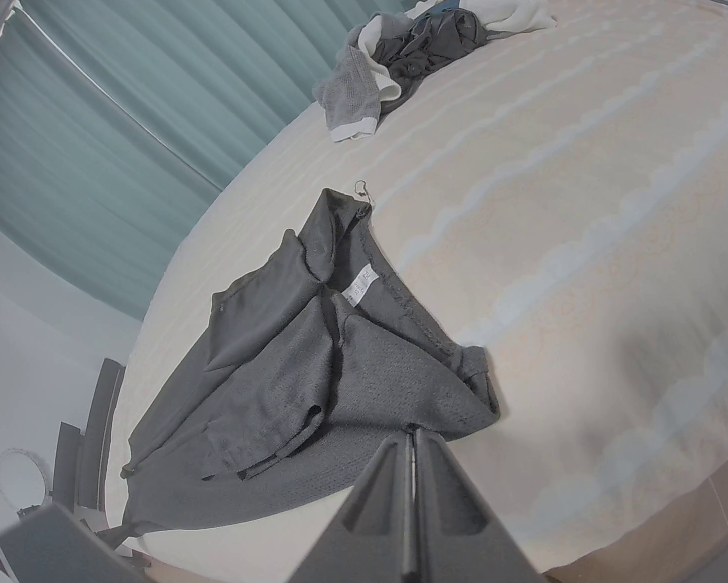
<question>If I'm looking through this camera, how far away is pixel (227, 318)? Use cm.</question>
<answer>It's about 26.8 centimetres away.</answer>
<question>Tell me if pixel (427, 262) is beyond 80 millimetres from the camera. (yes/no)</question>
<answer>yes</answer>
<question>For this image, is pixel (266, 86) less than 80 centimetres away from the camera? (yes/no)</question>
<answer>no</answer>
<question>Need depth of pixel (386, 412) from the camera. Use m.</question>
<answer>Estimated at 0.103 metres.</answer>
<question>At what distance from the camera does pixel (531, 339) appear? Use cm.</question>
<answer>The depth is 9.1 centimetres.</answer>
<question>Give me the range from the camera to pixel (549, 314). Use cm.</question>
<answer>The camera is 9.1 centimetres from pixel (549, 314).</answer>
